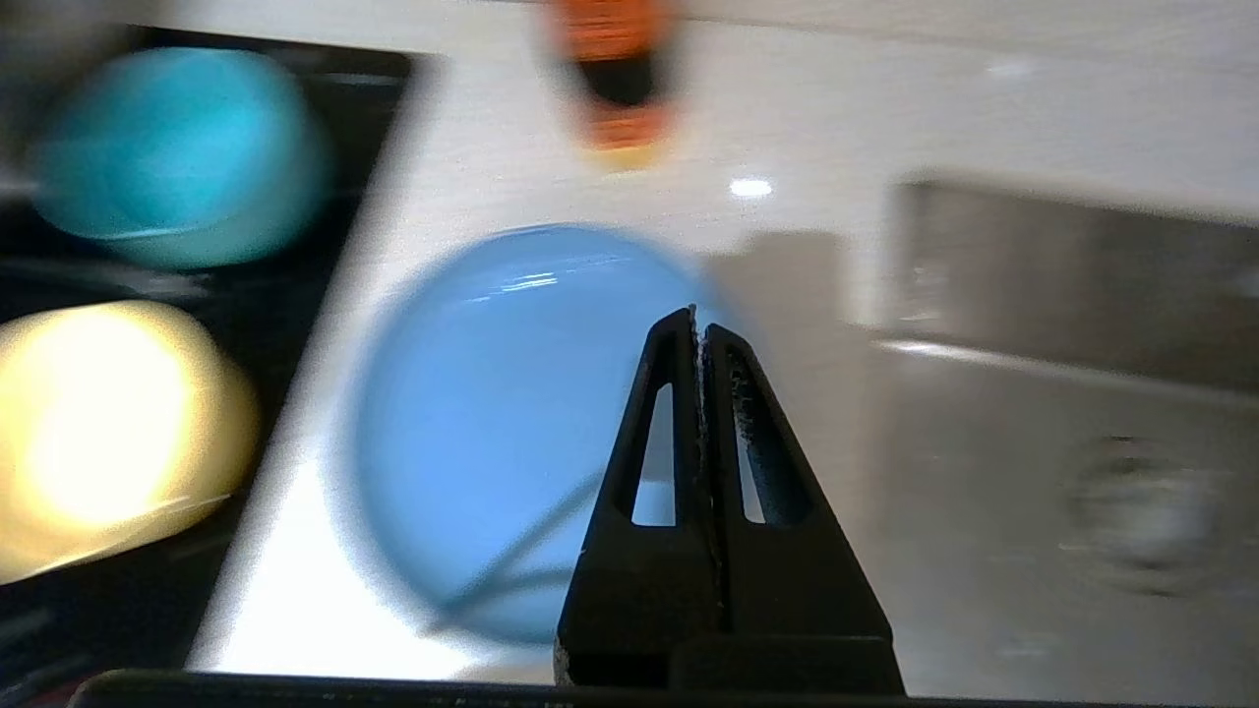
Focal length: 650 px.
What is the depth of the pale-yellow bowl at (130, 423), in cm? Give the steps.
Physical size ≈ 12.3 cm
Edge pixels: (130, 302), (130, 549)
Size in the image = 549 − 302 = 247 px
Depth = focal length × physical size / size in the image = 650 × 12.3 / 247 = 32.4 cm
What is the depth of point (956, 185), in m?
0.349
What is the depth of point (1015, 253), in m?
0.335
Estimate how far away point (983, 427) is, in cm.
30.7
